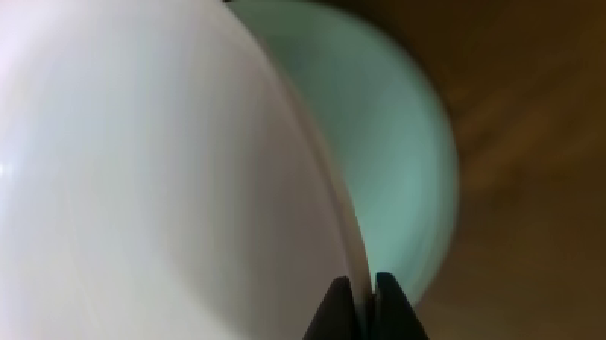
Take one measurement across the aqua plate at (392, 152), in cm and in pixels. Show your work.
Real size ≈ 15.7 cm
Opposite edges: (307, 0), (442, 257)
Apparent size = √((442 - 307)² + (257 - 0)²) = 290 px
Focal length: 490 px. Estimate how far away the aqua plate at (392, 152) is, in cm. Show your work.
Distance = focal length · real size / apparent size = 490 · 15.7 / 290 = 26.5 cm
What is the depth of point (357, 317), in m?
0.08
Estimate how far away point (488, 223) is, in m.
0.26
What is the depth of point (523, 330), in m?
0.25
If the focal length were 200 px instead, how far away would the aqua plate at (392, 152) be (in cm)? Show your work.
Distance = focal length · real size / apparent size = 200 · 15.7 / 290 = 10.8 cm
